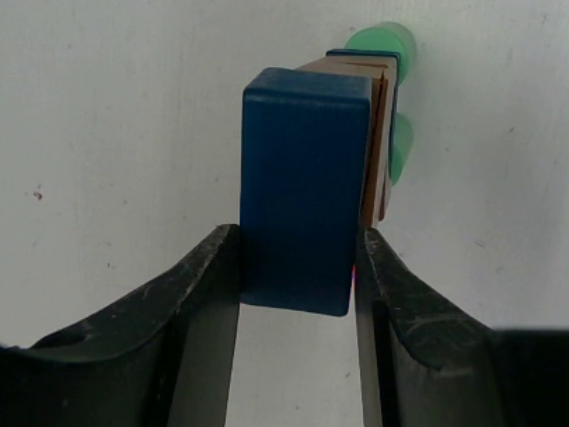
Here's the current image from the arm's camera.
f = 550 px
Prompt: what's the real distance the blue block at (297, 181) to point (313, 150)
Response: around 0.9cm

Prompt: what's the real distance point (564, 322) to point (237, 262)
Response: around 24.7cm

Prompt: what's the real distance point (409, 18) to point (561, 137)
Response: around 10.0cm

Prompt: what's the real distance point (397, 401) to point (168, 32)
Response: around 28.6cm

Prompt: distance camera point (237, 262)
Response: around 14.1cm

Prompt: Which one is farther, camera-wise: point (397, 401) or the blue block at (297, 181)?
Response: the blue block at (297, 181)

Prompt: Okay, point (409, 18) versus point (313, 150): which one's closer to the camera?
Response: point (313, 150)

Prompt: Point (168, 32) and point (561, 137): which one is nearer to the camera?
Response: point (561, 137)

